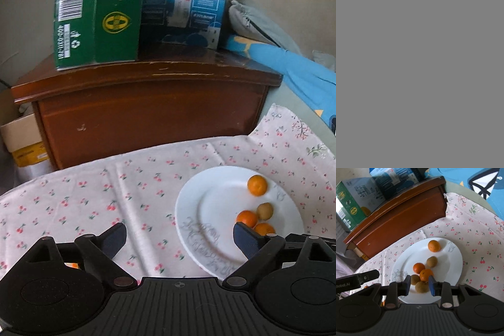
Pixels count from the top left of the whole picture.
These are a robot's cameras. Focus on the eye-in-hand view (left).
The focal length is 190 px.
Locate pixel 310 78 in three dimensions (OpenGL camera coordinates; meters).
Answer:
(0.273, 0.180, -0.270)

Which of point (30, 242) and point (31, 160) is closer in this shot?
point (30, 242)

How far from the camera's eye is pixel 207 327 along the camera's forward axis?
0.037 metres

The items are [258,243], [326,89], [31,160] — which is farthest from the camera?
[31,160]

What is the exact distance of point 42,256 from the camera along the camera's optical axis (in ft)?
0.242

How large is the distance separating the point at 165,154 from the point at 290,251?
0.297 meters

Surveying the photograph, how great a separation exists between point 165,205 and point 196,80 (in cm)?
20.8

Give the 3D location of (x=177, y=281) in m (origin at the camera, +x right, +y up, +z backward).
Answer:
(0.003, -0.040, -0.059)

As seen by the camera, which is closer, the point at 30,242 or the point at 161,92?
the point at 30,242

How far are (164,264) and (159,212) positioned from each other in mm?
76

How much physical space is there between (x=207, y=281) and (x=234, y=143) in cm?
37.6

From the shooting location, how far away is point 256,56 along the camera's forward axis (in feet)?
1.260

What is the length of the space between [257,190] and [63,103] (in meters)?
0.325

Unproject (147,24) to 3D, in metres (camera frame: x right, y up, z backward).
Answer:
(-0.061, 0.386, -0.412)

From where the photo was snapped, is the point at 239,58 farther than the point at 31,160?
No

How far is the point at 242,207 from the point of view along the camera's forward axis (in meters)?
0.278

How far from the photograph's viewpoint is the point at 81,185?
0.290 m

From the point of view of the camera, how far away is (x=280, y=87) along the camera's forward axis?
0.351 metres

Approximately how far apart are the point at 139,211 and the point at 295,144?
329 millimetres

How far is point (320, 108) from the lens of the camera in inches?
10.51

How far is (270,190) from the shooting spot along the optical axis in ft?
0.982

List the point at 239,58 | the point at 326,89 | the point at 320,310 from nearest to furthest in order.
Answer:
the point at 320,310
the point at 326,89
the point at 239,58

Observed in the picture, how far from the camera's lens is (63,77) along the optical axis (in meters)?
0.207
